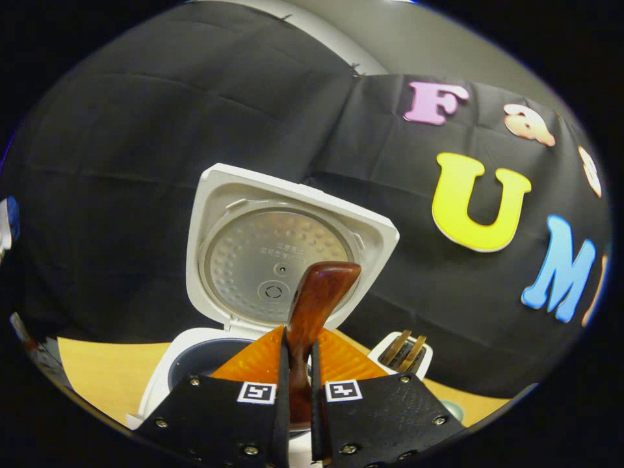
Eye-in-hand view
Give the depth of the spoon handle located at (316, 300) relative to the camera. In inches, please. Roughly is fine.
4

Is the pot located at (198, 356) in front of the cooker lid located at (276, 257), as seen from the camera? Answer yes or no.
no

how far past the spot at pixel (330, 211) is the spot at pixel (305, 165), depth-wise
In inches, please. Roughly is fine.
30

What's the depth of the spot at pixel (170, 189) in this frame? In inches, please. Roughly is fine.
26

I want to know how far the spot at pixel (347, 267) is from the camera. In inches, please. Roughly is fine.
4

